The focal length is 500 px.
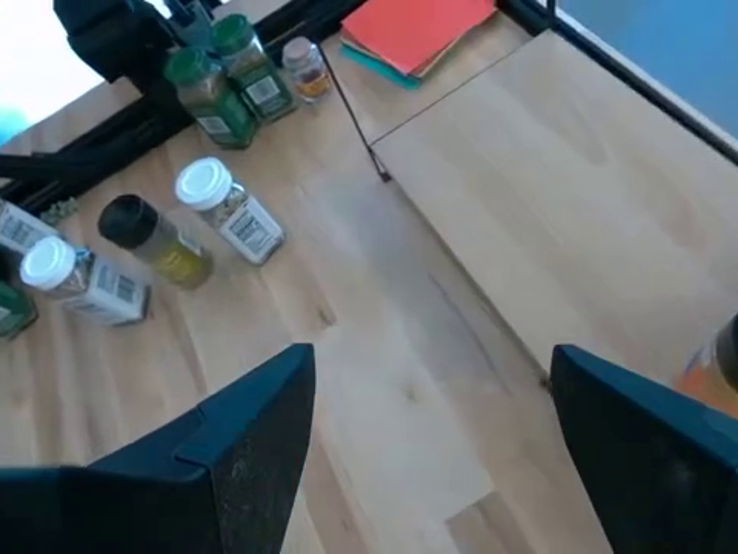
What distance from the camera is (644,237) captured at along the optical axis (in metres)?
0.339

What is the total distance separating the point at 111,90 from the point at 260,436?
0.750 m

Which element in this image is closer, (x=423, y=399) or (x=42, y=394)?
(x=423, y=399)

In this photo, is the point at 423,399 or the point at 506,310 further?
the point at 423,399

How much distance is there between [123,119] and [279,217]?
0.275m

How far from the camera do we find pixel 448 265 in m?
0.426

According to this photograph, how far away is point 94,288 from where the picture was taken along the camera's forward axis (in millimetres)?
448

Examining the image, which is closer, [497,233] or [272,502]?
[272,502]

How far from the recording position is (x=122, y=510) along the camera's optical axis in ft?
0.140

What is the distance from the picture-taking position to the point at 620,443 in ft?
0.254

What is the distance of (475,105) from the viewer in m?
0.435

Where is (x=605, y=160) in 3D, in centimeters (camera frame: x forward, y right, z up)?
(37.3, 18.1, 8.9)

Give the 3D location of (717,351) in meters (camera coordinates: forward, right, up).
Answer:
(0.216, 0.157, -0.034)

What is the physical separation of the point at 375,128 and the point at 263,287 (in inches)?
7.91

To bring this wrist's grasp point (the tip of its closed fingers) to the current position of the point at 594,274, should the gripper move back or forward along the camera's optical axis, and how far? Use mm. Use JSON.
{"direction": "forward", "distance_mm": 231}

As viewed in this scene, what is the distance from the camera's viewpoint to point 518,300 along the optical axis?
0.348 meters

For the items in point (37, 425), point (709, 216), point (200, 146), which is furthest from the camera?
point (200, 146)

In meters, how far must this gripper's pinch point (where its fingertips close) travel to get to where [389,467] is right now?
0.289

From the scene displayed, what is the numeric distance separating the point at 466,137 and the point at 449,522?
302 mm

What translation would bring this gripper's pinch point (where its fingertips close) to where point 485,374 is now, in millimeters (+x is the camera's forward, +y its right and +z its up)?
(268, 74, -56)

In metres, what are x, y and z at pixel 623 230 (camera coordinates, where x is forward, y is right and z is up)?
(0.346, 0.182, 0.033)

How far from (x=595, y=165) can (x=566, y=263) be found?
0.087 metres

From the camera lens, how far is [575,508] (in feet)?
1.054

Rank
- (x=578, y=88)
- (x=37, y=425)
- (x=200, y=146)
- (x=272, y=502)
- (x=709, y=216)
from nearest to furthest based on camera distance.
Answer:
1. (x=272, y=502)
2. (x=709, y=216)
3. (x=578, y=88)
4. (x=37, y=425)
5. (x=200, y=146)

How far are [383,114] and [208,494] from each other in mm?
507

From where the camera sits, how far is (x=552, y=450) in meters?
0.340

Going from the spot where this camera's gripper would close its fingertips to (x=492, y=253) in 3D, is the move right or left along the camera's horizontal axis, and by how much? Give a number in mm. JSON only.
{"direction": "right", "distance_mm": 79}
